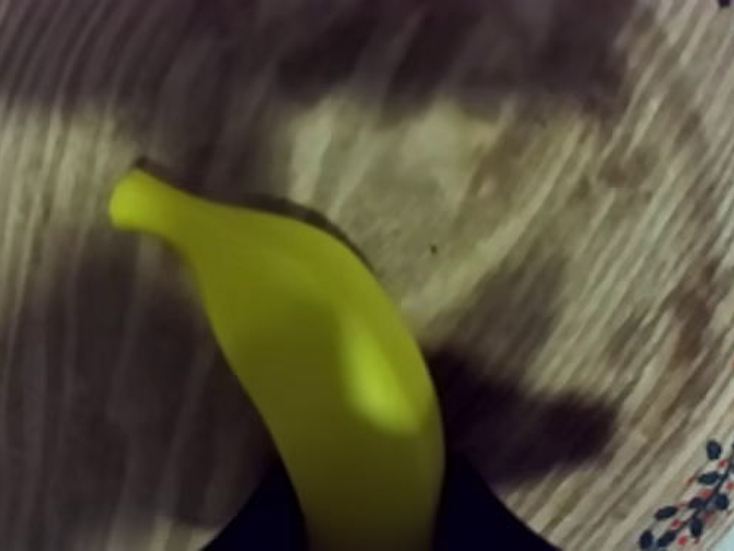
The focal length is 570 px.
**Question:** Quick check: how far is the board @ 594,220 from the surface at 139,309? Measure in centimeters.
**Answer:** about 11.0 centimeters

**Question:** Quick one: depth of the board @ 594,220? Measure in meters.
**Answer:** about 0.126 meters

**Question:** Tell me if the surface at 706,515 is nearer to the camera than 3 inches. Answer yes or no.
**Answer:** no

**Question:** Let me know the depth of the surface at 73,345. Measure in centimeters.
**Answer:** about 13.0 centimeters

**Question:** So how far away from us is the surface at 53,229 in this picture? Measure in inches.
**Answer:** about 4.8 inches

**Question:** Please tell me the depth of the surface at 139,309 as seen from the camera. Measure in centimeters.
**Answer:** about 12.9 centimeters

